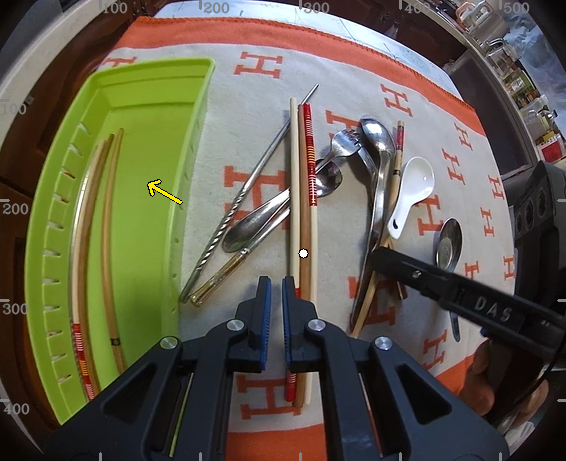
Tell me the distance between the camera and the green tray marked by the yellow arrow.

0.135 metres.

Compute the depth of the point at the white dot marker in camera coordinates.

0.138 metres.

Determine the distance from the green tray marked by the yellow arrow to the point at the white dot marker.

0.118 metres.

